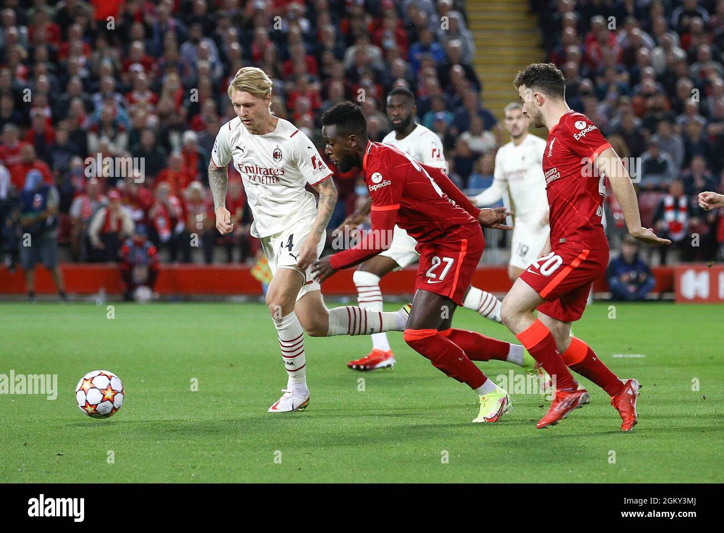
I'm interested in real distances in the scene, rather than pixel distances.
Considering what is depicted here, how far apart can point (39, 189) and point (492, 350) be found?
11632mm

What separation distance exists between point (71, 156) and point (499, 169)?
1012cm

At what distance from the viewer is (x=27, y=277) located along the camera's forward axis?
1697 centimetres

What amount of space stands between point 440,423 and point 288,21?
48.4ft

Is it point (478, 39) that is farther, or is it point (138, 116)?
point (478, 39)

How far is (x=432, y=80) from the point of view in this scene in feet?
61.0

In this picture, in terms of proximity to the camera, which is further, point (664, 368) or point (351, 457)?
point (664, 368)

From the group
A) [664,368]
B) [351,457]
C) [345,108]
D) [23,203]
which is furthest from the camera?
[23,203]

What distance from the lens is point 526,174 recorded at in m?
9.90

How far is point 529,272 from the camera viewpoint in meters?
5.80

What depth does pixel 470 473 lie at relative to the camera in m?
4.79

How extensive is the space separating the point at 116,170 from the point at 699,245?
10.1 meters

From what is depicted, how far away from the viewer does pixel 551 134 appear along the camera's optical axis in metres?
5.92

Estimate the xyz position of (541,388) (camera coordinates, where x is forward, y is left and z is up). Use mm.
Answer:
(7453, -1331, -905)

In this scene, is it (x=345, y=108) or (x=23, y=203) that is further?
(x=23, y=203)

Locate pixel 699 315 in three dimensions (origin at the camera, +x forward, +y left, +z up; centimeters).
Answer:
(1420, -478, -70)

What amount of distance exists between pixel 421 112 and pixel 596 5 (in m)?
5.75

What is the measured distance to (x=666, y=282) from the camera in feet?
56.0

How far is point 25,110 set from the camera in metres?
18.4

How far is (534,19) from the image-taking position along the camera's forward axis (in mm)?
23156

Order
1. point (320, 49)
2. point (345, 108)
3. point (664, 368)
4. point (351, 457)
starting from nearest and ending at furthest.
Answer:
point (351, 457)
point (345, 108)
point (664, 368)
point (320, 49)

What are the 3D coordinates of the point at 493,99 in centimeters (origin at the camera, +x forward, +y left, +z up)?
(2191, -288, 364)
